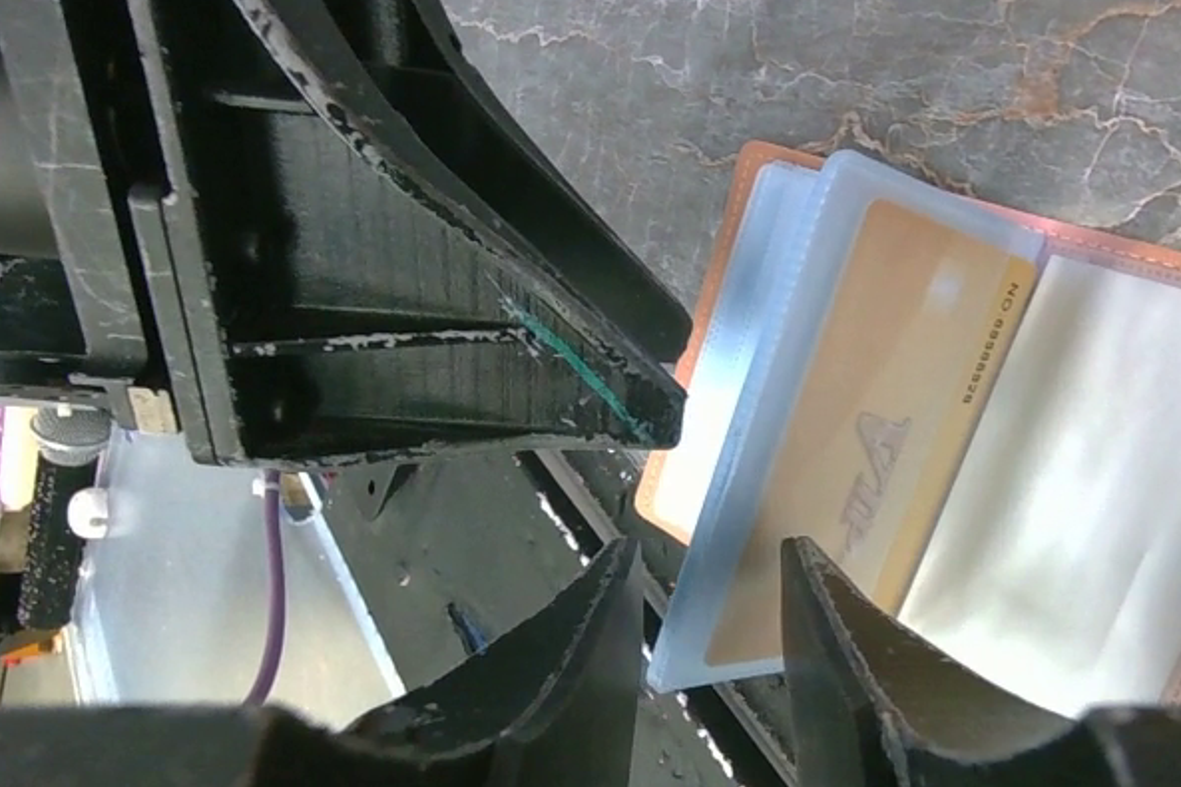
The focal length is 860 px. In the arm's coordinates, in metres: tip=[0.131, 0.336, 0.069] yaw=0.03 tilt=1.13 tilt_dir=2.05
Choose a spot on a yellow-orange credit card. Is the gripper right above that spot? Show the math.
Yellow-orange credit card: pixel (873, 453)
Going straight down, the gripper lands at: (893, 545)
Error right in the picture: about 0.015 m (measured parallel to the ground, though from here the point appears left of the landing spot)
Error up in the picture: about 0.019 m
Picture right, in the arm's axes = (cos(yaw), sin(yaw)) = (cos(0.03), sin(0.03)) = (1.000, 0.030)
Picture up, in the arm's axes = (-sin(yaw), cos(yaw)) = (-0.030, 1.000)
Move = error right * picture right + error up * picture up = 0.015 * (1.000, 0.030) + 0.019 * (-0.030, 1.000) = (0.014, 0.019) m
New position = tip + move = (0.131, 0.336) + (0.014, 0.019) = (0.145, 0.355) m
Length of the move = sqrt(0.014^2 + 0.019^2) = 0.024 m
Lined up (within 0.02 m)? 0.024 >= 0.02, so no
